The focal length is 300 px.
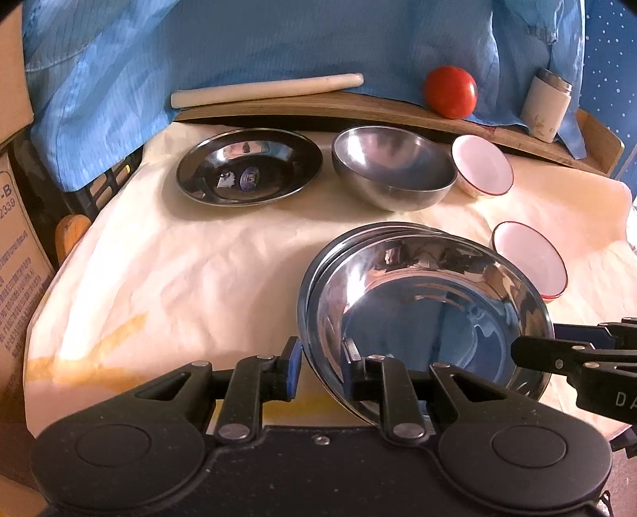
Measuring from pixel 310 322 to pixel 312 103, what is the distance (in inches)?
10.09

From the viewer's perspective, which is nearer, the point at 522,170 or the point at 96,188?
the point at 96,188

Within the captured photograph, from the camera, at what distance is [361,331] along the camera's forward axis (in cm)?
18.4

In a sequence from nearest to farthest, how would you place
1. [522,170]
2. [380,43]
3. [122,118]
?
1. [122,118]
2. [380,43]
3. [522,170]

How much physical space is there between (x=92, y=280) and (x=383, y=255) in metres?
0.225

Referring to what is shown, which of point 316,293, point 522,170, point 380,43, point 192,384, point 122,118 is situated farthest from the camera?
point 522,170

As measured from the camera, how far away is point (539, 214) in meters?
0.312

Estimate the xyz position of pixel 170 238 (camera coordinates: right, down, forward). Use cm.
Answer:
(-13.5, -3.2, 24.1)

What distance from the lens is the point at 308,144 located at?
314mm

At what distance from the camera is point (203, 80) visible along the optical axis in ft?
0.912

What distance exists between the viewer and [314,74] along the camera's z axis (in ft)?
1.044

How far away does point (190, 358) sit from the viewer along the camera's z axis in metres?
0.177

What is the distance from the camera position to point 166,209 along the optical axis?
0.263m

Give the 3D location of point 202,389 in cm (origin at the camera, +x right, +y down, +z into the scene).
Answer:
(-3.5, 3.3, 7.7)

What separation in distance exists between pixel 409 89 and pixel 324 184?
7.31 inches

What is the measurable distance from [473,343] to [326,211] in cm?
17.3

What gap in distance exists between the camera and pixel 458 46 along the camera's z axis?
0.855 feet

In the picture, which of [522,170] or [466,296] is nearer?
[466,296]

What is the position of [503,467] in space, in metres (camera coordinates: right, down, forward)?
(0.036, 0.039, 0.042)

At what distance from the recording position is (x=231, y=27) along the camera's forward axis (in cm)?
23.8

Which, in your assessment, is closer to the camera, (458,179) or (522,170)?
(458,179)

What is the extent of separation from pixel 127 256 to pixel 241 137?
20.0 cm

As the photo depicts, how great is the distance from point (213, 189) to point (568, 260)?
0.410m
